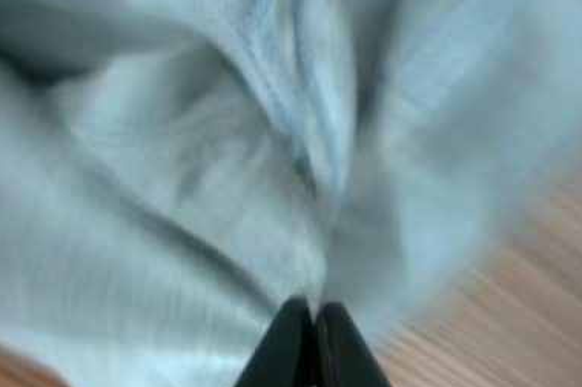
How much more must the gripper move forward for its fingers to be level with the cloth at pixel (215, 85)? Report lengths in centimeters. 6.8 cm.
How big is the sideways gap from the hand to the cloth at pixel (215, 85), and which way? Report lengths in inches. Left 1.1 in.
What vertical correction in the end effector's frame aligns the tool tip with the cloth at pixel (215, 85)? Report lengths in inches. Up 1.0 in.
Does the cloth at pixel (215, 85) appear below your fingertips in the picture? No.
